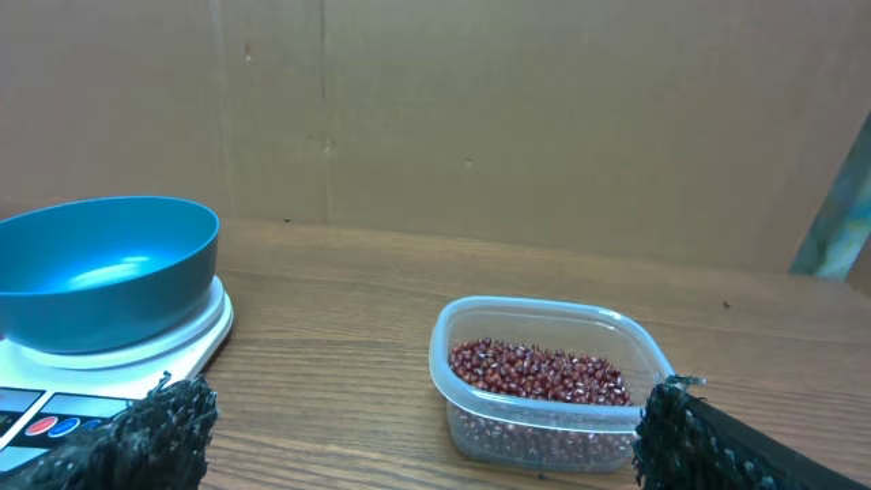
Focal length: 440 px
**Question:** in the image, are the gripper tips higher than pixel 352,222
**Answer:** No.

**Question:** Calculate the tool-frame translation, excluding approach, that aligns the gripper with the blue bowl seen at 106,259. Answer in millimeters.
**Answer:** 297 mm left / 108 mm down.

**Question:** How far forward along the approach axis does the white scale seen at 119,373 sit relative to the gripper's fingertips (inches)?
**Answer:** 6.8 in.

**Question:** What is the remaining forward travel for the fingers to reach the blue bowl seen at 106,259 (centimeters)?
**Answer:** 28.1 cm.

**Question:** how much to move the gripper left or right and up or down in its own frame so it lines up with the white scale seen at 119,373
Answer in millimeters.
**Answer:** 225 mm left / 144 mm down.

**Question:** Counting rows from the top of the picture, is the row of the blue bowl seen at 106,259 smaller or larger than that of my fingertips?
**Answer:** Smaller.

